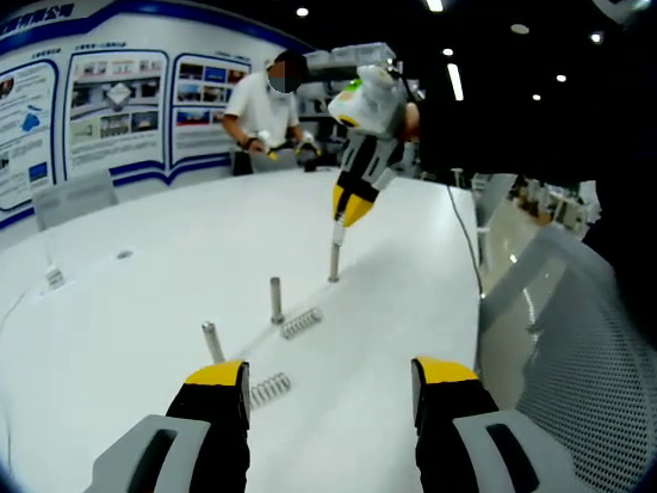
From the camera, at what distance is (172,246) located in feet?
1.46

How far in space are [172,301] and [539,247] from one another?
504 millimetres

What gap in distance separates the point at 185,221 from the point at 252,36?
8.979ft

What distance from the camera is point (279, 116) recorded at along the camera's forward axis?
1375 mm

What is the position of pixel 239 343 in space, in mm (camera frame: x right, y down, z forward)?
(-96, 105, 248)

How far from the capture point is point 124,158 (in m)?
1.48

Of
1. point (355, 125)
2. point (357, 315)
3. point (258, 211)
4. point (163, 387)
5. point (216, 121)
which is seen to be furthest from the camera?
point (216, 121)

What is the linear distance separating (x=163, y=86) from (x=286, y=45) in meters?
1.79

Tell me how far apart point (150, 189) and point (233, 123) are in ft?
3.99

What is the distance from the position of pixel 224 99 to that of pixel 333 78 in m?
1.26

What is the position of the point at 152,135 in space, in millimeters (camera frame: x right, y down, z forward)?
(-1509, -948, 1626)

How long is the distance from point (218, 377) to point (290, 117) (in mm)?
1662

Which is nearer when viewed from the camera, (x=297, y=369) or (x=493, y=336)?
(x=297, y=369)

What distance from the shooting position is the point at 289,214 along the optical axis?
67.9cm

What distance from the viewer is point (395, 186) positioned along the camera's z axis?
3.967ft

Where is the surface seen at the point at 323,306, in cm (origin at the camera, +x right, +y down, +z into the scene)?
(-0.6, 7.7, 32.3)

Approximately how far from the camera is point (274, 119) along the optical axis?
1.35 metres

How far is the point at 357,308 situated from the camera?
0.32 m

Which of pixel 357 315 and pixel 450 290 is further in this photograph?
pixel 450 290

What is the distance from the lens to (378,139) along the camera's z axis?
0.945ft

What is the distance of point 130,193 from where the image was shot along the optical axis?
1.63 meters

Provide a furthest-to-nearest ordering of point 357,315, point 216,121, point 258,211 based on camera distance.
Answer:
point 216,121 → point 258,211 → point 357,315

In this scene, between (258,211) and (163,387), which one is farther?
(258,211)
